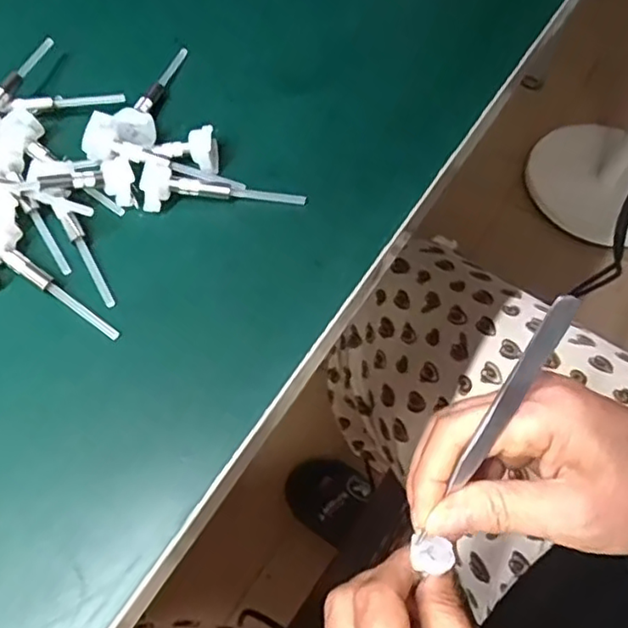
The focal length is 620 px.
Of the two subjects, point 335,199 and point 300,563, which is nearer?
point 335,199

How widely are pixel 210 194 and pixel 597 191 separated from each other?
0.977 meters

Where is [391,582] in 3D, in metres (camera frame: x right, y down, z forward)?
(0.032, 0.110, 0.255)

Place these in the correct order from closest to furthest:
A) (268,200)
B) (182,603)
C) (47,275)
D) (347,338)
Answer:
(47,275)
(268,200)
(347,338)
(182,603)

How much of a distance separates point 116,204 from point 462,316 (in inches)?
12.86

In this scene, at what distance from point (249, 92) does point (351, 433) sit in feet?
1.337

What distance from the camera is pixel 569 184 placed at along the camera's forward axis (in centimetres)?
107.1

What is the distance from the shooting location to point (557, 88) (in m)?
1.212

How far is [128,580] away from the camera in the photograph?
7.40 inches

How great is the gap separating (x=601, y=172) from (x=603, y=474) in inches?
38.03

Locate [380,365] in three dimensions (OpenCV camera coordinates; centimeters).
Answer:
(5.7, 4.4, 53.6)

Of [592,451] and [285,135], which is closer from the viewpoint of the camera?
[592,451]

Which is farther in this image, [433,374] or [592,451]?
[433,374]

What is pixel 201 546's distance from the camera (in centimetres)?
84.4

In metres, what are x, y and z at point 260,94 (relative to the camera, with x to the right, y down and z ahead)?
(-0.025, -0.105, 0.299)

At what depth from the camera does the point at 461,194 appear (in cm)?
116.0

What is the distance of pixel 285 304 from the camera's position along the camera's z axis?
24.4 centimetres

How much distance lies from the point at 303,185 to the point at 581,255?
38.46 inches

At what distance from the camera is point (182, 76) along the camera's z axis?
11.61 inches

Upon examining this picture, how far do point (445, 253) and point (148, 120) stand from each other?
351mm

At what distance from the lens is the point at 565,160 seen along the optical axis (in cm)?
108.3

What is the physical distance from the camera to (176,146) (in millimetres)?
265

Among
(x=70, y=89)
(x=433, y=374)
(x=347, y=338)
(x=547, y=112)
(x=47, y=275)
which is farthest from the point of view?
(x=547, y=112)
